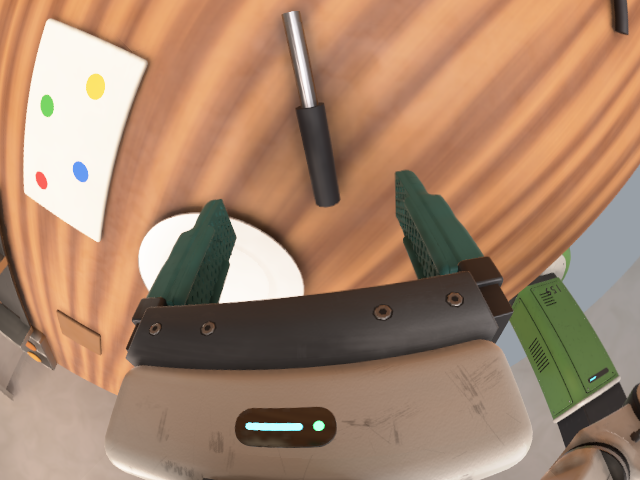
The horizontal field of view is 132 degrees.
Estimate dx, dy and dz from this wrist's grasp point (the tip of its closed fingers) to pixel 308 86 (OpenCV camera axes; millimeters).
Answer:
(-2, -78, 5)

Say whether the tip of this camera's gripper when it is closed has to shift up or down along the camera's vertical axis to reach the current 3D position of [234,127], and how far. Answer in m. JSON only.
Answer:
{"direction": "up", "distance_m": 0.063}

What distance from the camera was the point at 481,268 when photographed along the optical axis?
0.248 feet

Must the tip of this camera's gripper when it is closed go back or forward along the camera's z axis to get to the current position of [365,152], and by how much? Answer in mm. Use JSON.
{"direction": "forward", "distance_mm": 50}

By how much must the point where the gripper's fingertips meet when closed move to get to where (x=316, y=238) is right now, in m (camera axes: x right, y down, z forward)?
(0.002, 0.018, 0.098)

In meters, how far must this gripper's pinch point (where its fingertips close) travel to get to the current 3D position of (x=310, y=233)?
0.096

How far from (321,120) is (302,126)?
0.013 meters

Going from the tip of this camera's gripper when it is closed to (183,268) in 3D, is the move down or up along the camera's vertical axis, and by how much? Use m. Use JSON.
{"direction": "down", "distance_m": 0.030}

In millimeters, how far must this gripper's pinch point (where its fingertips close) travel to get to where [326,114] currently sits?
77

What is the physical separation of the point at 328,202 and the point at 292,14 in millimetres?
134

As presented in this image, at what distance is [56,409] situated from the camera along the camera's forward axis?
1860 mm

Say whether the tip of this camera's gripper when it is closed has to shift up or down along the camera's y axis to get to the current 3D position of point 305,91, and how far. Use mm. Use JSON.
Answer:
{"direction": "up", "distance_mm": 75}

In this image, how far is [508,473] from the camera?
1.661 meters

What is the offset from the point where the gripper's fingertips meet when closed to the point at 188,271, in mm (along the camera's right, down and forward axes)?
(-46, 31, -51)

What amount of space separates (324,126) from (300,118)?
17 mm

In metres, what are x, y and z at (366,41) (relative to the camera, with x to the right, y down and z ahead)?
(0.031, -0.132, 0.151)

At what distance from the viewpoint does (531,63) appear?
5.82 inches

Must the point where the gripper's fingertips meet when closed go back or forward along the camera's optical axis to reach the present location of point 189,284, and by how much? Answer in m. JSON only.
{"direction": "back", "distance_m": 0.055}

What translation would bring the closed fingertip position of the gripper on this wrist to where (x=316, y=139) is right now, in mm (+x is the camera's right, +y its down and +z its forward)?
(3, -47, 24)

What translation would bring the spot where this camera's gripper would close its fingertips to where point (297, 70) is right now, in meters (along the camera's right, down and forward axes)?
(-0.009, -0.087, -0.001)
